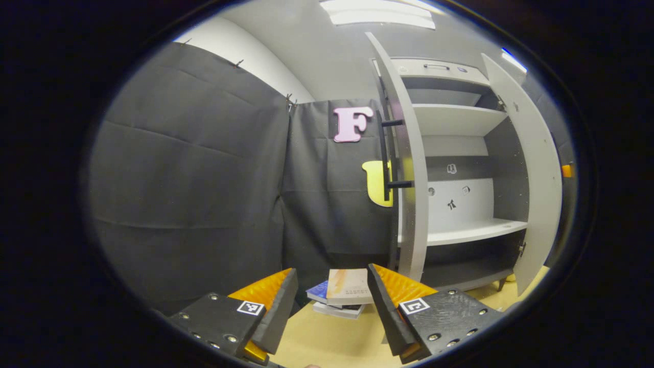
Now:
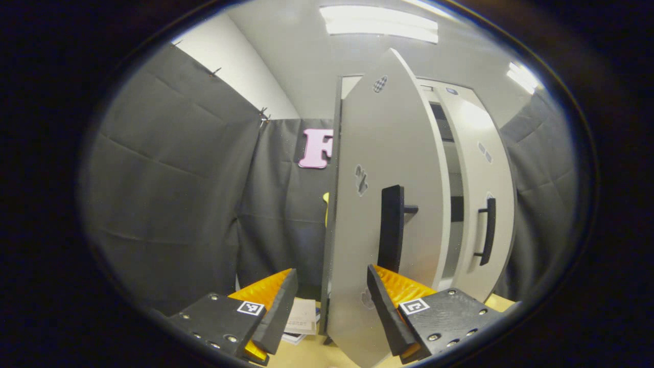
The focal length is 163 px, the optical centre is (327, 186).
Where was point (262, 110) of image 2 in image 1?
[288, 96]
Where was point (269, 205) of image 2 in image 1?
[311, 179]
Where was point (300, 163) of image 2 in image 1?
[336, 139]
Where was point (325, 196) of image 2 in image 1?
[364, 165]
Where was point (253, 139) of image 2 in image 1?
[285, 122]
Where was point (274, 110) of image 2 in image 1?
[298, 96]
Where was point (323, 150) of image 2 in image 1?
[355, 125]
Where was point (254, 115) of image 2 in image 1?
[282, 100]
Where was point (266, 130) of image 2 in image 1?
[296, 113]
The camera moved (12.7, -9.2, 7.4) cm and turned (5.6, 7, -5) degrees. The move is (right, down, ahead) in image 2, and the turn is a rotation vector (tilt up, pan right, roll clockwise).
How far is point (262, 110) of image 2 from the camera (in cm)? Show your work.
Match in image 1: (288, 96)
Lens distortion: too large to triangulate
Depth by eye ≈ 118.6 cm
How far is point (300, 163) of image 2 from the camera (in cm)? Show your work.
Match in image 1: (336, 139)
Lens distortion: too large to triangulate
Depth by eye ≈ 102.5 cm
